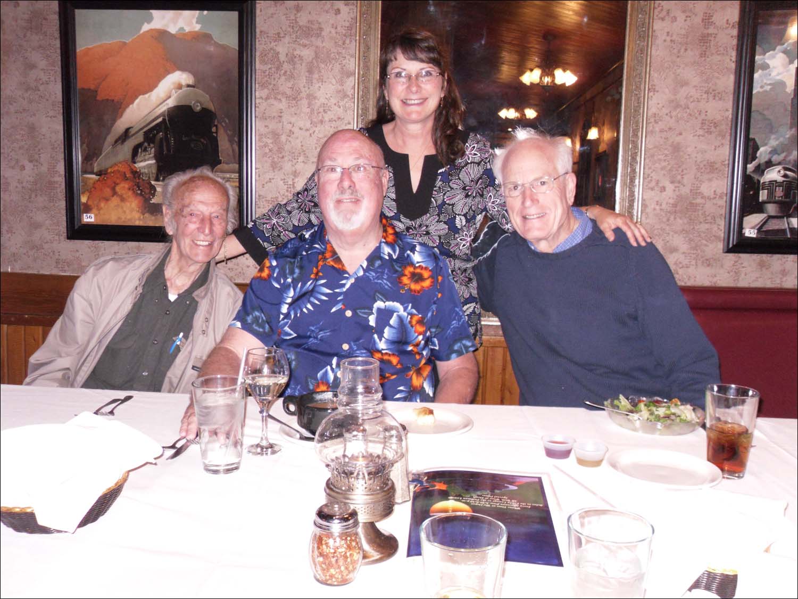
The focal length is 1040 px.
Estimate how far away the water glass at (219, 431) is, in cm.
173.6
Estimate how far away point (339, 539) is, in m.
1.313
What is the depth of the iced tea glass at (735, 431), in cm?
177.5
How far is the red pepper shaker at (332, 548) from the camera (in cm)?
134.8
